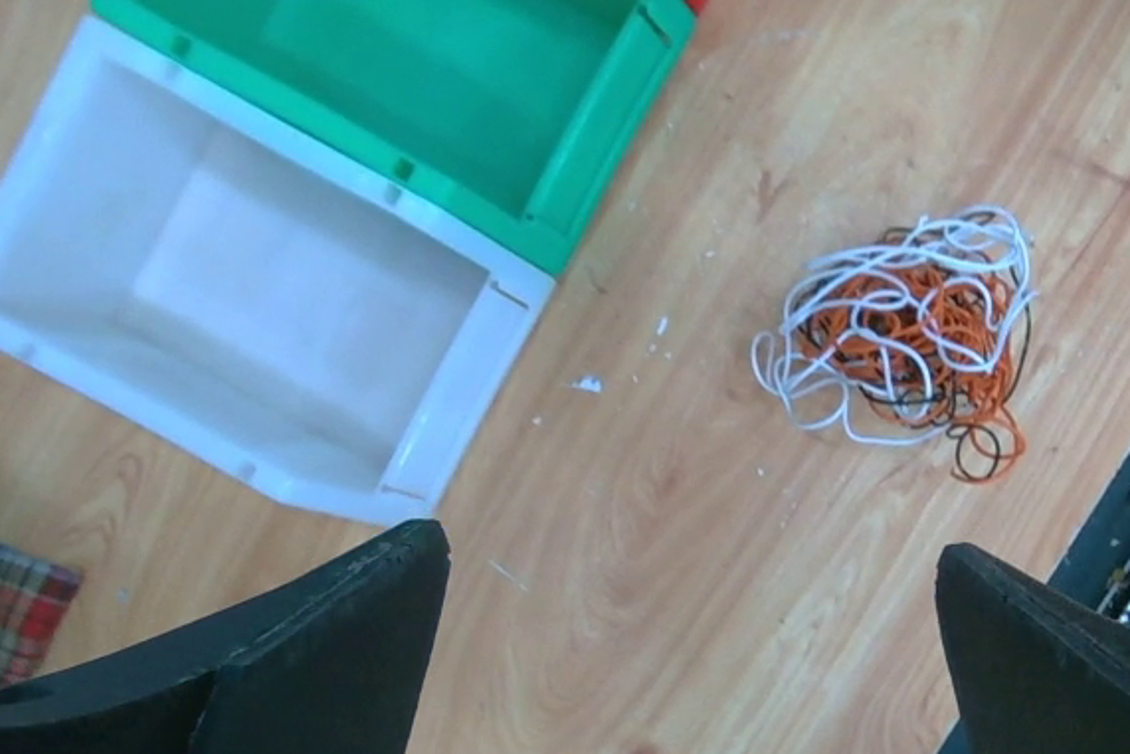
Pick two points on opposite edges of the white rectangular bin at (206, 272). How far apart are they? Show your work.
True size ~ 11.9 cm
Opposite edges: (164, 436), (323, 144)
Size in pixels = sqrt((323 - 164)**2 + (436 - 144)**2) = 332 px
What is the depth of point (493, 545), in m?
0.387
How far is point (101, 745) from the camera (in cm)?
6.3
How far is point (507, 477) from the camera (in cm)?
38.5
